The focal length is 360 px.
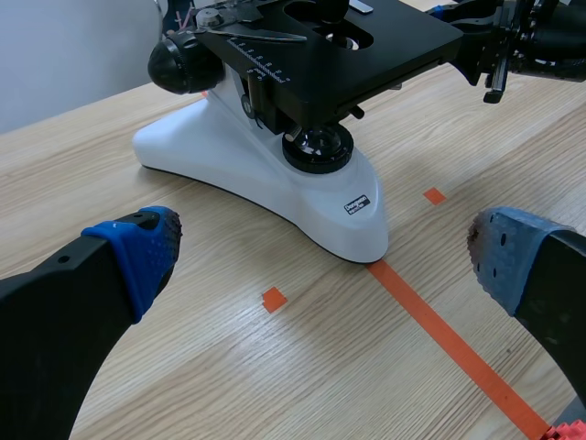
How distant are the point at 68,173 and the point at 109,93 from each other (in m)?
1.00

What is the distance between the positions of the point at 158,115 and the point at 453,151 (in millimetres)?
383

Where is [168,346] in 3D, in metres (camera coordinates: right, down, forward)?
(-0.106, 0.100, 0.297)

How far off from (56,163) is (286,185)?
295 millimetres

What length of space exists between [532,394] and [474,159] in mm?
267

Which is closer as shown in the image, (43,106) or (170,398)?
(170,398)

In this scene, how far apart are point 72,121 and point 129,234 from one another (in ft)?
1.57

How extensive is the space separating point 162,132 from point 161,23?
100.4 centimetres

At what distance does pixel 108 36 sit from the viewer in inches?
44.56

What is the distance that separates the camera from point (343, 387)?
0.916 ft

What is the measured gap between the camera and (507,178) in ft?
1.36

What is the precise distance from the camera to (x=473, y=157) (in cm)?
43.7

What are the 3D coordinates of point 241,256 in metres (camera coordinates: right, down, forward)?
(-0.053, 0.029, 0.349)

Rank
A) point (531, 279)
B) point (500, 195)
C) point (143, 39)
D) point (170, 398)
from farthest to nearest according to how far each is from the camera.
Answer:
1. point (143, 39)
2. point (500, 195)
3. point (170, 398)
4. point (531, 279)

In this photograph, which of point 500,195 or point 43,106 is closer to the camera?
point 500,195

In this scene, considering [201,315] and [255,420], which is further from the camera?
[201,315]

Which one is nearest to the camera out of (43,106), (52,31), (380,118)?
(380,118)

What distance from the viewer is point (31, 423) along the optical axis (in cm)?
6.4

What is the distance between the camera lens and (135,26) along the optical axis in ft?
3.85

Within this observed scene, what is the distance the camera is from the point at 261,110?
0.765 ft

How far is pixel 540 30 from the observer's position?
28.4cm

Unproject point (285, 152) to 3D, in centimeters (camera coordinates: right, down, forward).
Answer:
(-1.0, -6.6, 32.2)

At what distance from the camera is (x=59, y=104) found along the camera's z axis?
3.739 ft
